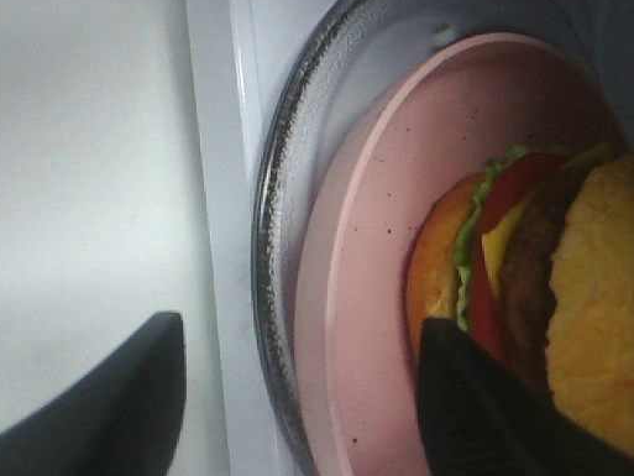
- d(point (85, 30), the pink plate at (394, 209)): 4.8 inches
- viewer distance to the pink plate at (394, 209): 8.3 inches
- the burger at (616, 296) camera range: 6.2 inches
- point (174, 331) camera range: 4.1 inches
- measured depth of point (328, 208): 7.0 inches
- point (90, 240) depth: 8.3 inches
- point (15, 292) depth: 7.7 inches
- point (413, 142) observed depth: 8.5 inches
